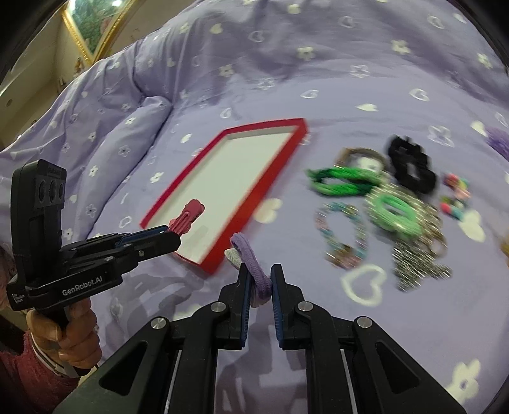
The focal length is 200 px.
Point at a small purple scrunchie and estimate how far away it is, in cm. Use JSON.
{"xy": [239, 242], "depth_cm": 12.3}
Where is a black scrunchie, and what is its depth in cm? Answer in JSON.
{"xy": [403, 153], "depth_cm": 17.6}
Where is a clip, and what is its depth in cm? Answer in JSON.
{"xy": [193, 209], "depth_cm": 18.4}
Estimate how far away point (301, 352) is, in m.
0.117
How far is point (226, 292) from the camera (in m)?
0.093
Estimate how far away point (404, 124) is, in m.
0.216
